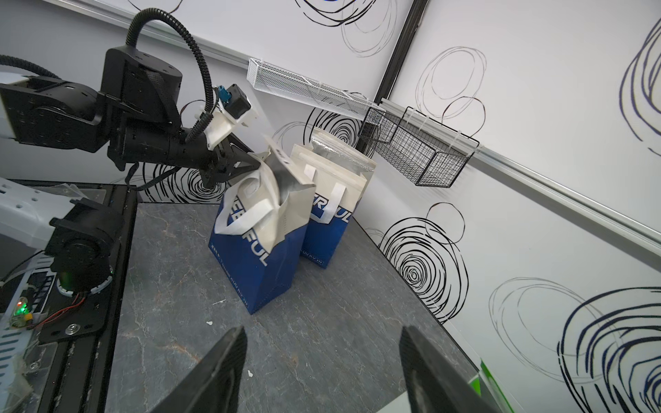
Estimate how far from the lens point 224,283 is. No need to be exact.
515 millimetres
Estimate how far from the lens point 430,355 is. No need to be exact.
76 millimetres
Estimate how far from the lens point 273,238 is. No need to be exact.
387 millimetres
